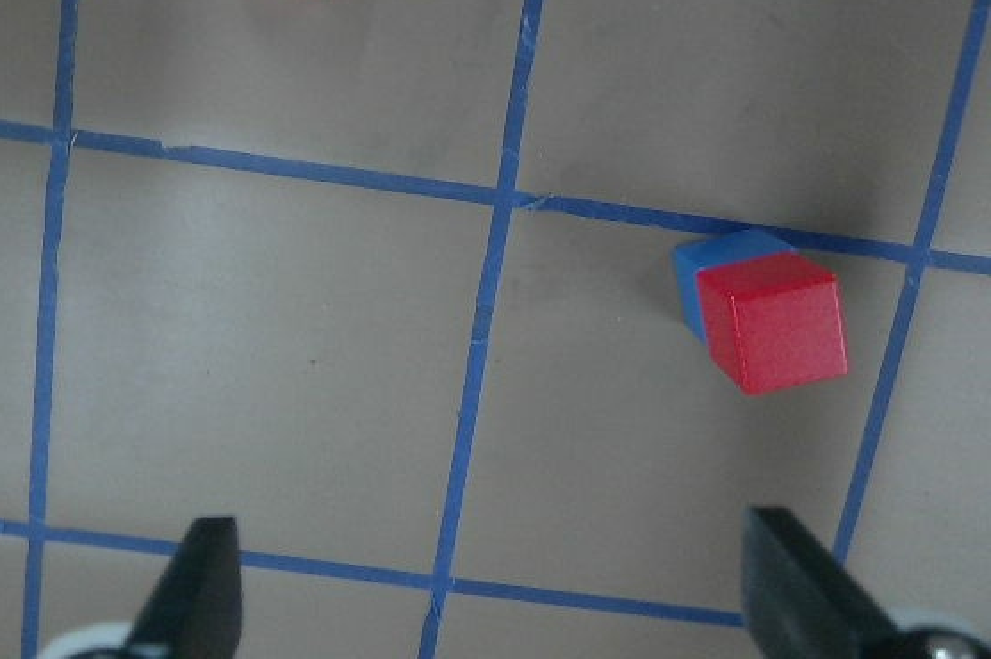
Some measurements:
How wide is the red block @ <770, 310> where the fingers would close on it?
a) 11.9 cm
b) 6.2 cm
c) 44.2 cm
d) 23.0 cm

b)

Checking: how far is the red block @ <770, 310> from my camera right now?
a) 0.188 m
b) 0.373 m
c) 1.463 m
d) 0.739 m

b)

